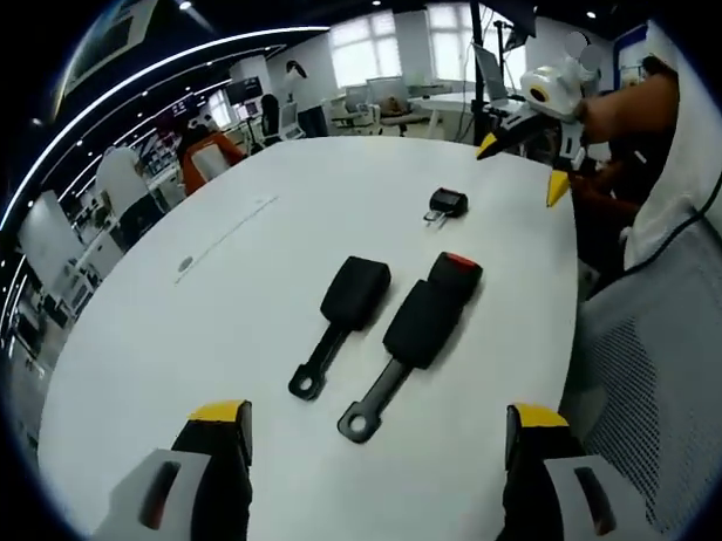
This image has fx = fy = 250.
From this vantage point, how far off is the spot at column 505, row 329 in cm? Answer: I'd say 21.0 centimetres.
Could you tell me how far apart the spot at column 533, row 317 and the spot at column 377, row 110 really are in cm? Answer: About 337.3 centimetres, straight-line.
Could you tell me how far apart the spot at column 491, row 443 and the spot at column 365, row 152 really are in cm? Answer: Looks like 66.8 centimetres.
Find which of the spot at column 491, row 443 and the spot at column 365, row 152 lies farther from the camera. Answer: I'd go with the spot at column 365, row 152.
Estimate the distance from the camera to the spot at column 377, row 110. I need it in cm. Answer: Its depth is about 279.1 centimetres.
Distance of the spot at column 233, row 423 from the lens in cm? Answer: Approximately 7.6 centimetres.
